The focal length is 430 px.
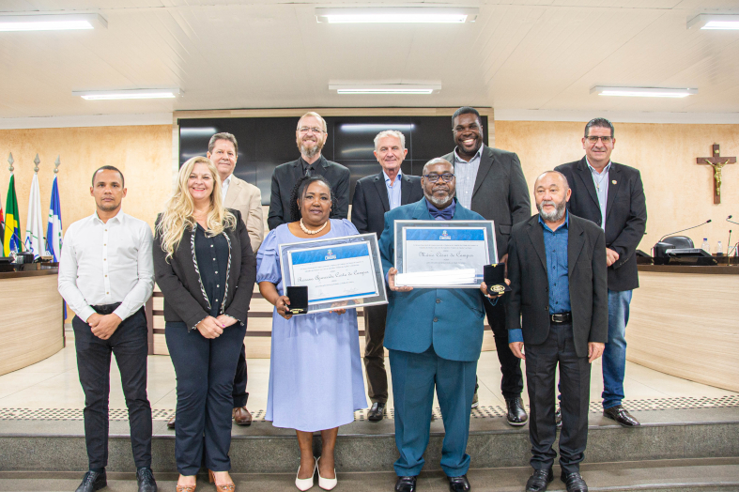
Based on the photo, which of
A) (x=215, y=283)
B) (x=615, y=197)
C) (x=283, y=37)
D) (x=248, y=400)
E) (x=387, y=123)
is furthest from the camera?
(x=387, y=123)

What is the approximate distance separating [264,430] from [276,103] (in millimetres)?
5929

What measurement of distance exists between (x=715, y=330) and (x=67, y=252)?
4.73m

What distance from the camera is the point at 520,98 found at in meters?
7.22

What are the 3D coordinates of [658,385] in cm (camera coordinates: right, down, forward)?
(237, 114, 354)

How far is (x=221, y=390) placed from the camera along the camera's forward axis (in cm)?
216

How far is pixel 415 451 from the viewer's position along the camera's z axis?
218 centimetres

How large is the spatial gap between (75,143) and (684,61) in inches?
385

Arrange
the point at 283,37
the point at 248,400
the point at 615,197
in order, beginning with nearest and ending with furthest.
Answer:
the point at 615,197 < the point at 248,400 < the point at 283,37

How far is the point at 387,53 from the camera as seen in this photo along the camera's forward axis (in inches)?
217

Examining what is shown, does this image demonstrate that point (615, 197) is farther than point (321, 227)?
Yes

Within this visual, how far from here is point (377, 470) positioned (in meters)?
2.54

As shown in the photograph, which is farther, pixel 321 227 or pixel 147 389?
pixel 147 389

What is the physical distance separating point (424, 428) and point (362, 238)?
102cm

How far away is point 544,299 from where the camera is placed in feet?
7.14

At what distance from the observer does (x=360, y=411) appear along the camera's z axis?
2940 mm

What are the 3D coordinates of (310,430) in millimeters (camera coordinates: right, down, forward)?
(-291, 906, 2115)

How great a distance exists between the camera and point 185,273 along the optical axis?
2112 mm

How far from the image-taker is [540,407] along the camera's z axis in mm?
2207

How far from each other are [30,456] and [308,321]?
1.95 meters

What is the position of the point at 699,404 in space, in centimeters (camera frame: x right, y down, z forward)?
(231, 111, 303)

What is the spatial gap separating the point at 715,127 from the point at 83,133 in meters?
11.7

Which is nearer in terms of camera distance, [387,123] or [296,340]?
[296,340]
